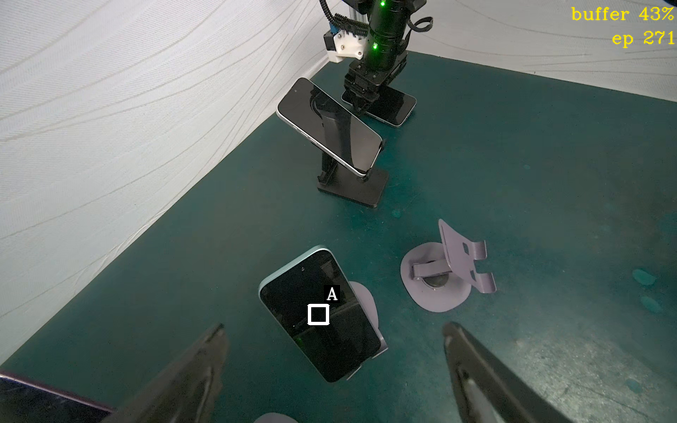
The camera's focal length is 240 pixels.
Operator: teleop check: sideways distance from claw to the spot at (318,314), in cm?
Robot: 1.2 cm left
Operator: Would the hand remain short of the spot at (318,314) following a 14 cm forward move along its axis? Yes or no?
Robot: no
